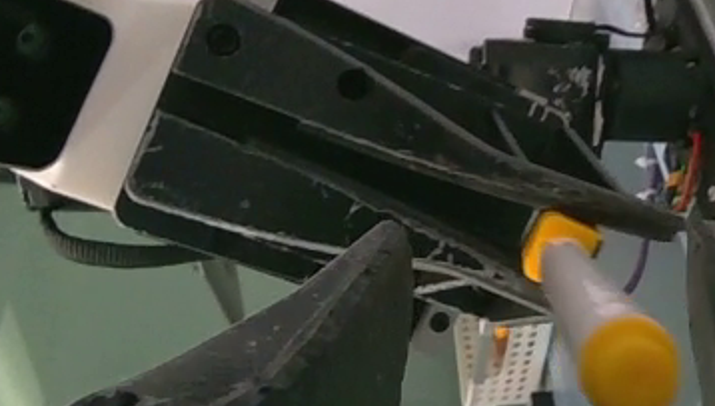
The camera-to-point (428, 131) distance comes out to 8 in.
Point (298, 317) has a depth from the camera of 4 in.
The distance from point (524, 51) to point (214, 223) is 13 in.
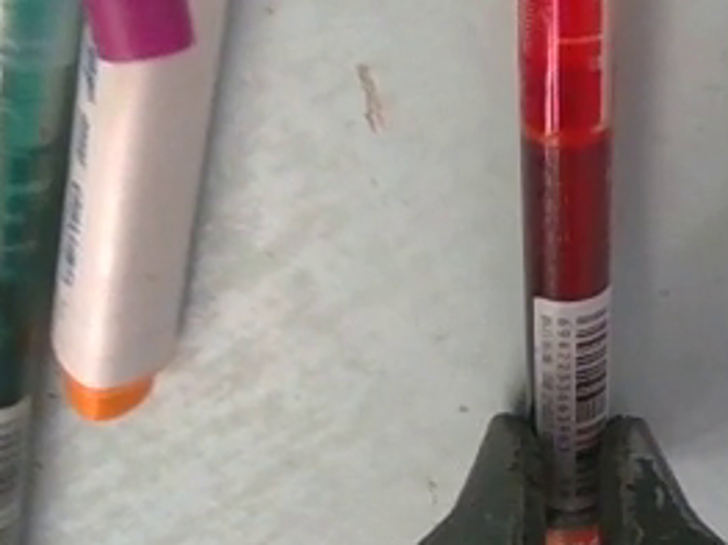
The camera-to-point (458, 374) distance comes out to 6 in.
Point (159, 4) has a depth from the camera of 4 in.
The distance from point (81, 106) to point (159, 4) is 1 in.
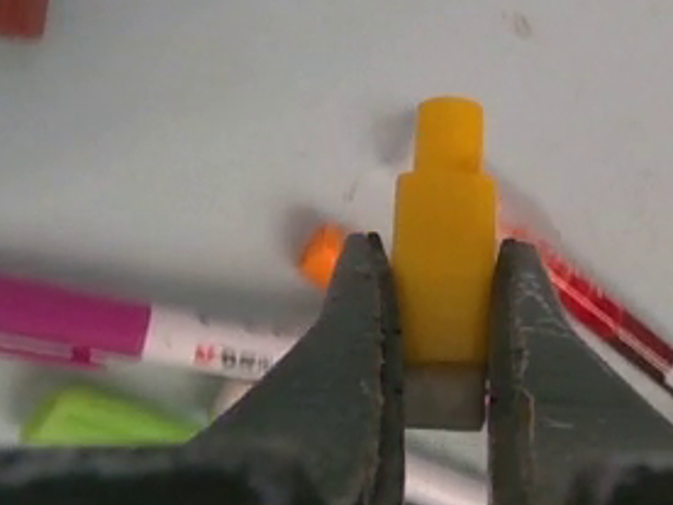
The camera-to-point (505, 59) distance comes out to 9 in.
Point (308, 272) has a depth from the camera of 9 in.
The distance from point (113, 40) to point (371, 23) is 2 in.
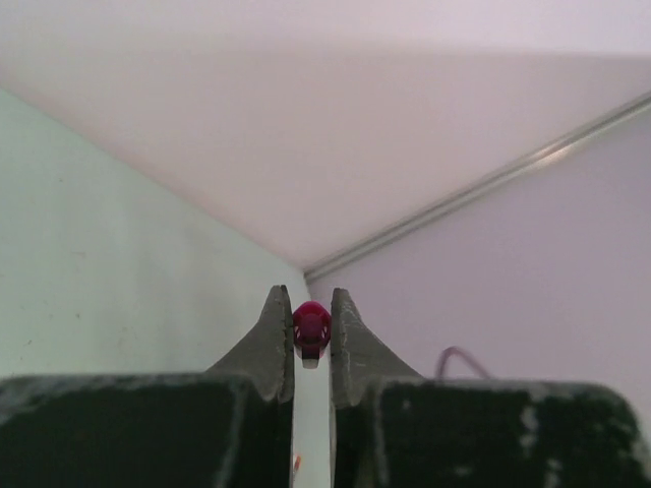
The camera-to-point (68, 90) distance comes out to 19 in.
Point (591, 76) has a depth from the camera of 29 in.
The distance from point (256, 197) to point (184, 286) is 9 in.
